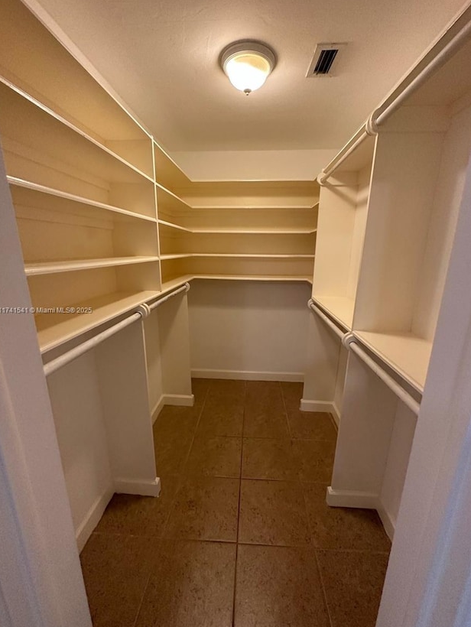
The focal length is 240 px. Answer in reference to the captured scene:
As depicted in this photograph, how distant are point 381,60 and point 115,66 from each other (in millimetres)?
1450

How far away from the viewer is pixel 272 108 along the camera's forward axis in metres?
1.72

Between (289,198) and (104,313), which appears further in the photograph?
(289,198)

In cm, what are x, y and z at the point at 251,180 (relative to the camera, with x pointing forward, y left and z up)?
(217, -15, 119)

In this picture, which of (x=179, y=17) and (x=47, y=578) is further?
(x=179, y=17)

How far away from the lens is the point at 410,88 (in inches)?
31.2

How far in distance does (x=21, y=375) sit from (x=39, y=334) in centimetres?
32

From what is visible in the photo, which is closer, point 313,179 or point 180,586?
point 180,586

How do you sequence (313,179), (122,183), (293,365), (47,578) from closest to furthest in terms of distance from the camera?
1. (47,578)
2. (122,183)
3. (313,179)
4. (293,365)

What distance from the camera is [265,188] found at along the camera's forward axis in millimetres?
2432

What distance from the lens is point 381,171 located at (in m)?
1.12

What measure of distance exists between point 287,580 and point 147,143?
2425mm

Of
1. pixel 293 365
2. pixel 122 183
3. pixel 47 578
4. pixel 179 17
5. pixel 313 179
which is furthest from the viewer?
pixel 293 365

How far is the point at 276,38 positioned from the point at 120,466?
256 cm

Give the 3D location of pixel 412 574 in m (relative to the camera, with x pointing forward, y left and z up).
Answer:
(0.64, -0.46, -0.68)

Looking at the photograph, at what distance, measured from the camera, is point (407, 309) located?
125cm

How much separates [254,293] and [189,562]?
2213 mm

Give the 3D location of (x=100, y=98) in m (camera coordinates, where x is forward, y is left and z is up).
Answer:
(1.02, 0.57, 0.90)

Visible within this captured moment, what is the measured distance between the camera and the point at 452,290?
52 cm

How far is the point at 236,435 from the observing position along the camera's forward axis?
214 cm

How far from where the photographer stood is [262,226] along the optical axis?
259 cm

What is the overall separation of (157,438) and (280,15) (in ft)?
9.00

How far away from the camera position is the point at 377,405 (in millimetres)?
1412
